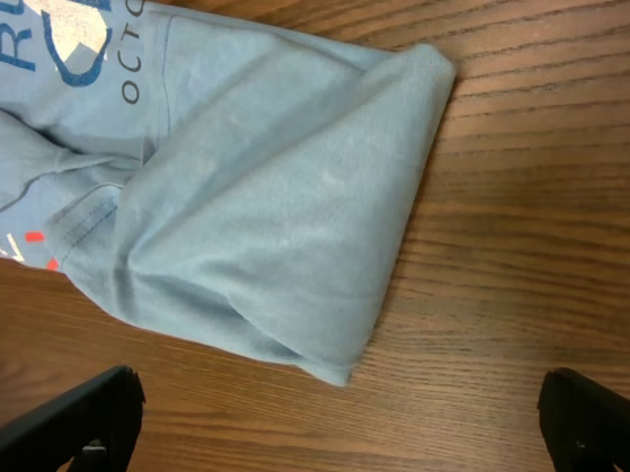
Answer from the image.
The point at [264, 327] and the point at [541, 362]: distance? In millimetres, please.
152 millimetres
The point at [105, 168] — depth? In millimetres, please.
300 millimetres
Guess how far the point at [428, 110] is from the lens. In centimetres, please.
19.5 centimetres
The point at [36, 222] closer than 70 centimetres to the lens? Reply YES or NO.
YES
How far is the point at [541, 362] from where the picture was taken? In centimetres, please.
21.8 centimetres
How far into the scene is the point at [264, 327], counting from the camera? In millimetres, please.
246 millimetres
